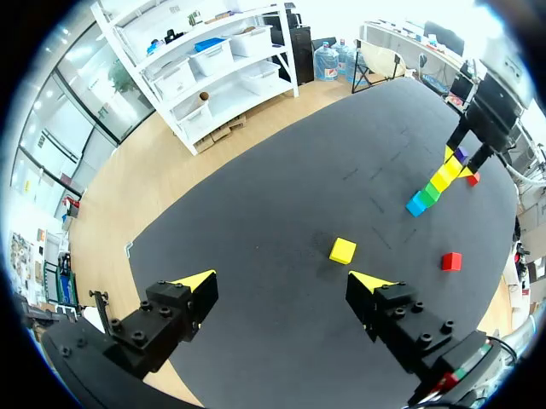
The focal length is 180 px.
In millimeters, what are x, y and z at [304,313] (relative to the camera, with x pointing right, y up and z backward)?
(37, -163, -243)

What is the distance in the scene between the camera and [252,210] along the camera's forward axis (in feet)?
1.06

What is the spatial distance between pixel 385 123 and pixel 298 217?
1.082 ft

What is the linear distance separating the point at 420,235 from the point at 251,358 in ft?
1.20

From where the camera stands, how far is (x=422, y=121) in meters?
0.35

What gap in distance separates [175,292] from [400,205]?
0.35 meters

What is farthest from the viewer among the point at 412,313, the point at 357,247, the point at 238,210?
the point at 238,210

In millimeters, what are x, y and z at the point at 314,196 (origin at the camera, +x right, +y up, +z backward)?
(59, 21, -314)

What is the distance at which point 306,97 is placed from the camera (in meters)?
1.51

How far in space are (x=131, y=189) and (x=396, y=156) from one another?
2.17 metres

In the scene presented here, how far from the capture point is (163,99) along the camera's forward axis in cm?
91.2

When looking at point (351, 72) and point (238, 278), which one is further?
point (351, 72)

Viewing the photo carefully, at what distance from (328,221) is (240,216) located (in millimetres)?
157

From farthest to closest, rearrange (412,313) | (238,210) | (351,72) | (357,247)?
1. (351,72)
2. (238,210)
3. (357,247)
4. (412,313)

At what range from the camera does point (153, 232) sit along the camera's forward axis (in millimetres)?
339

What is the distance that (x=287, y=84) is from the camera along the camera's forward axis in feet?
4.60

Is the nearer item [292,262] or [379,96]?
[292,262]

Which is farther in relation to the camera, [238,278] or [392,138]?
[392,138]

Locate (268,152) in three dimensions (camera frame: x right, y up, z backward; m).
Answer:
(-0.027, 0.117, -0.366)

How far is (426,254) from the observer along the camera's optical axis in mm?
238

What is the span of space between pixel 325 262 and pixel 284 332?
0.434 ft

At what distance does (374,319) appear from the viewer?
2.55 inches

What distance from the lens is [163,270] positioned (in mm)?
301
